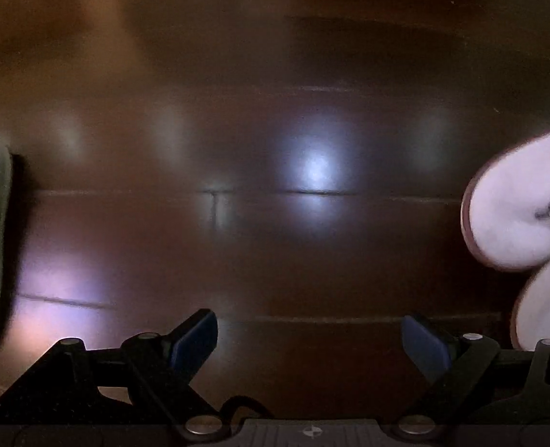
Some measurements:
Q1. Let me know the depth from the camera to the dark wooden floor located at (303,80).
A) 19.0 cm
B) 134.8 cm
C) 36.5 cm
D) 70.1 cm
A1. C

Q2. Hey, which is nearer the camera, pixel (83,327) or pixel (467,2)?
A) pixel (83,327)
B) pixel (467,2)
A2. A

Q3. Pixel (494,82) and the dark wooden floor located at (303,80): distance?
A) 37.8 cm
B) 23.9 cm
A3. B

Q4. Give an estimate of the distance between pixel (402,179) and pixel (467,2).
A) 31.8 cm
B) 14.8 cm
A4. A

